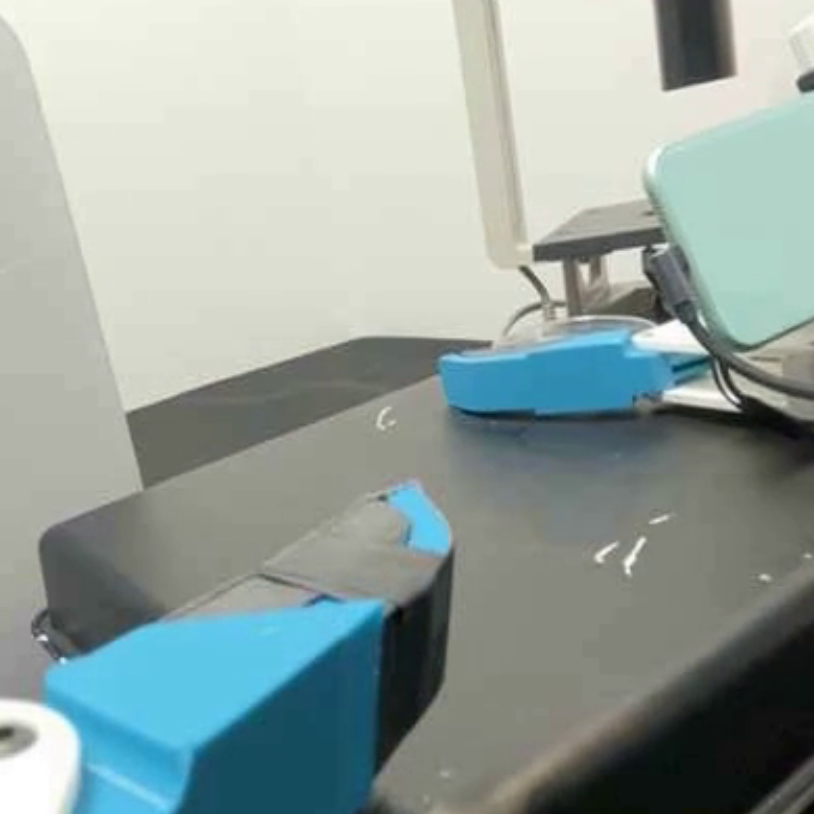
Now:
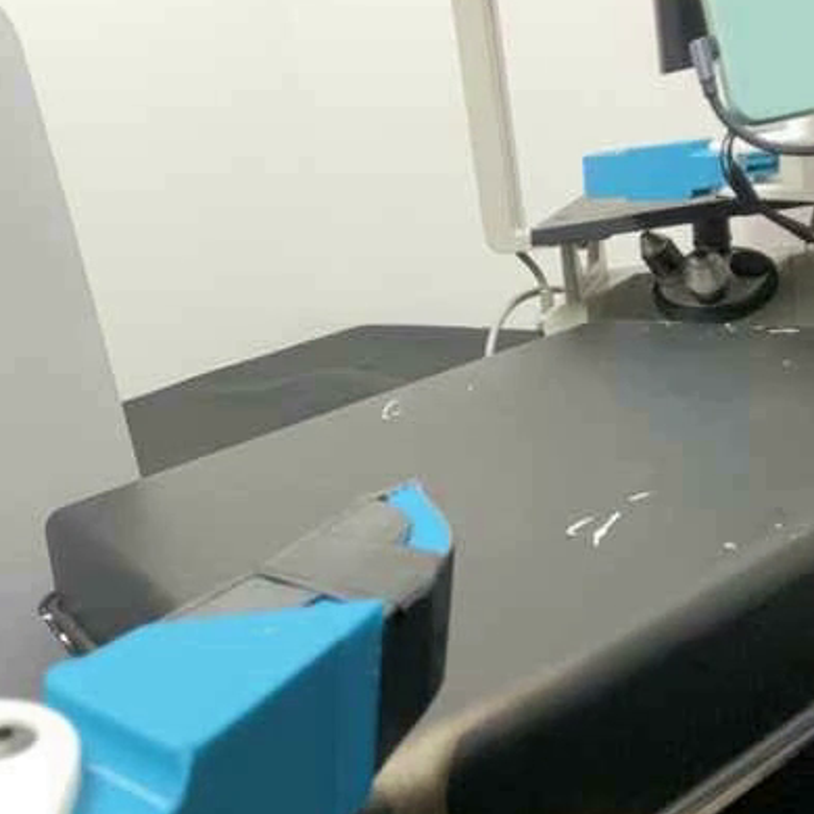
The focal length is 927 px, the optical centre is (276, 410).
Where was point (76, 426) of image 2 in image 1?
[77, 436]
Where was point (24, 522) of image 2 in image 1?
[23, 533]
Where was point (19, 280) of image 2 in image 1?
[22, 289]
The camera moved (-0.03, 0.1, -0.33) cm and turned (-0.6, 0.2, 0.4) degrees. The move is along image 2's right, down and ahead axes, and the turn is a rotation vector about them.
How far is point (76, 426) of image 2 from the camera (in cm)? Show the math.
In image 1: (77, 436)
Lens distortion: small
Corrected for the turn = (77, 436) rotated by (0.6, -0.2, -0.4) degrees = (74, 428)
Shift in x = 74 - 76 = -2 px, too small to triangulate
Estimated depth: about 49.4 cm
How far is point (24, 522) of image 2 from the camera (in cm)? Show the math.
In image 1: (23, 533)
Lens distortion: small
Corrected for the turn = (23, 533) rotated by (0.6, -0.2, -0.4) degrees = (21, 525)
Shift in x = 21 - 24 = -3 px, too small to triangulate
Estimated depth: about 47.9 cm
